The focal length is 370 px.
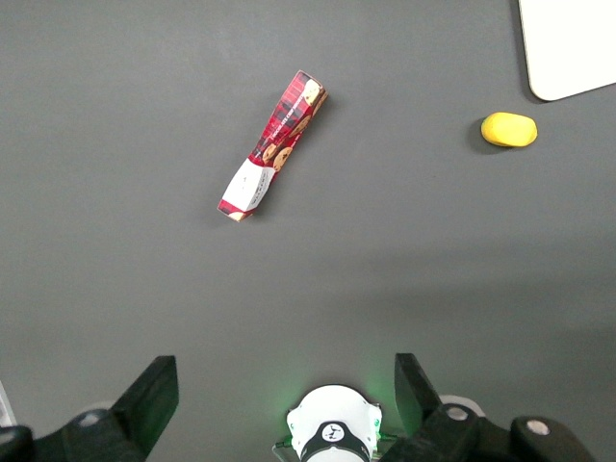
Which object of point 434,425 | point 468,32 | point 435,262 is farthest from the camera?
point 435,262

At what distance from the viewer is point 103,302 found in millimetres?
696

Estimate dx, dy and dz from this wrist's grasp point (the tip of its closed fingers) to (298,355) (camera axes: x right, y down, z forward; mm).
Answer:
(-10, 174, 541)

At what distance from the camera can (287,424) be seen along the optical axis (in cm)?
73.9

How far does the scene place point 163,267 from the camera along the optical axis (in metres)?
0.675

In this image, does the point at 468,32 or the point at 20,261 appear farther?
the point at 20,261

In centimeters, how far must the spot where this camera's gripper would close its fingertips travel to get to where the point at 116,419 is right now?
7.1

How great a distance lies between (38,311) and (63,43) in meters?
0.478

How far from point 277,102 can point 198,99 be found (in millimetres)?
128

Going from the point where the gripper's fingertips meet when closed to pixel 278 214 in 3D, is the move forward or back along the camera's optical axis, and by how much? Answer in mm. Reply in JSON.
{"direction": "forward", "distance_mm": 481}

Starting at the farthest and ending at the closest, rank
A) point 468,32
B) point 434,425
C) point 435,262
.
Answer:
point 435,262
point 468,32
point 434,425

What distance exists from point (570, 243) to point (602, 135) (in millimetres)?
179

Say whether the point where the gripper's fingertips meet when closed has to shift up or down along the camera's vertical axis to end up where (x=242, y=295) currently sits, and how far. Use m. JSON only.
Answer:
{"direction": "down", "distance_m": 0.055}

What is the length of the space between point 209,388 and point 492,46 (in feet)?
2.541

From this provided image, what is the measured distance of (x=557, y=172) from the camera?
603mm

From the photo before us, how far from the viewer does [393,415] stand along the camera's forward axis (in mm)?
723

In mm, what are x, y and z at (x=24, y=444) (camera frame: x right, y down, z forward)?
(-74, 54, 97)

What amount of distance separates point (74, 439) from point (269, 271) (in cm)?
57.4

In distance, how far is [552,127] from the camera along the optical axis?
586 mm

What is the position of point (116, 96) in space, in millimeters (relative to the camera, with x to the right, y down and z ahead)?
(-315, -226, 602)

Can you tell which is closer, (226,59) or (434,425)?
(434,425)

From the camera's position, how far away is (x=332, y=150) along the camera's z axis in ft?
2.013

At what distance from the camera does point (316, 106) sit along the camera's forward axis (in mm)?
554

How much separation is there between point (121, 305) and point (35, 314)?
171 mm

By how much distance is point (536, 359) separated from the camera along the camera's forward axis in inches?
26.90

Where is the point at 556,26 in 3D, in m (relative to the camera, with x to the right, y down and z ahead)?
(0.354, -0.301, 0.534)
